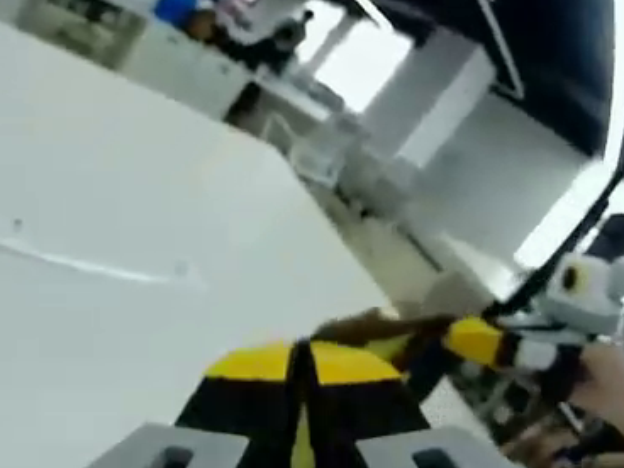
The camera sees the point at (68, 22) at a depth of 103.3 in.
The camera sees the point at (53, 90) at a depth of 18.2 in.
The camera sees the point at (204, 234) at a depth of 19.5 in.
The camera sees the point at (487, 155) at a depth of 176.2 in.
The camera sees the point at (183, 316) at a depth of 13.9 in.
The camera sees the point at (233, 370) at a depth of 3.6 in.
